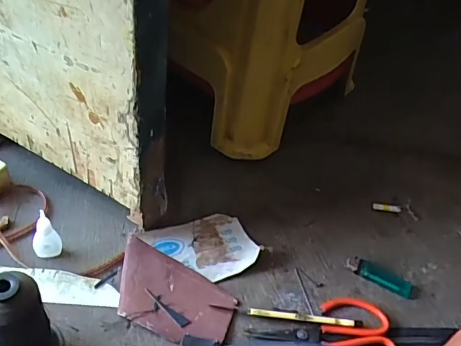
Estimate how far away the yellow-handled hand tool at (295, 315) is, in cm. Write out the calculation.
Opposite edges: (212, 307), (362, 324)
Actual size across the line of sight: about 18.0 cm
Apparent size = sqrt((362 - 212)^2 + (324 - 307)^2) = 151 px
Focal length: about 450 px
Distance = focal length * actual size / apparent size = 450 * 18.0 / 151 = 53.6 cm
